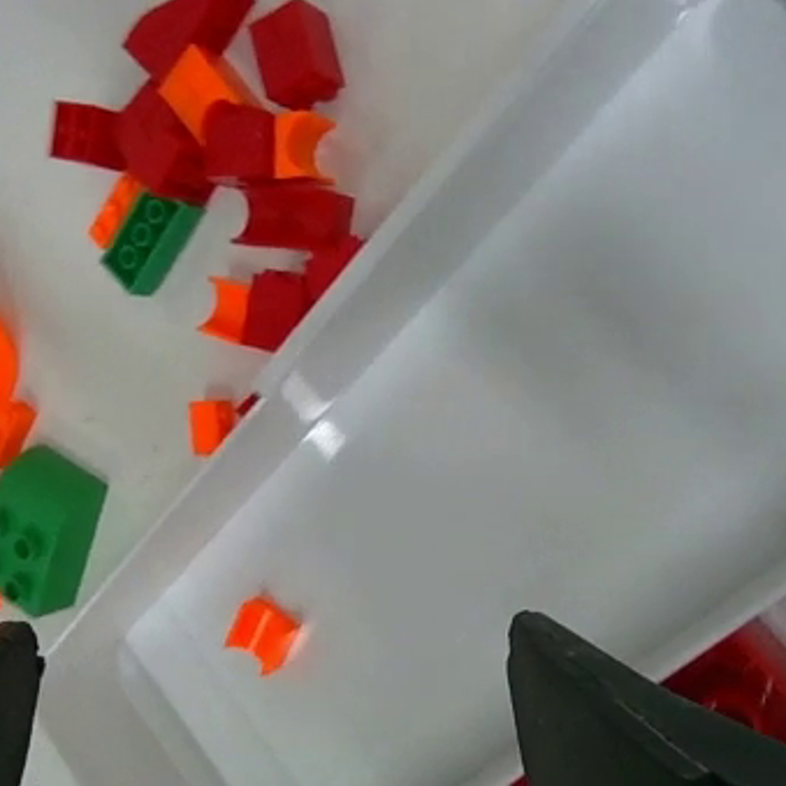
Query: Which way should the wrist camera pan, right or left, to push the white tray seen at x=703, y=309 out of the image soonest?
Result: Left
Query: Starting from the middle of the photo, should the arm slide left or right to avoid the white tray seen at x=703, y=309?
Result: Left
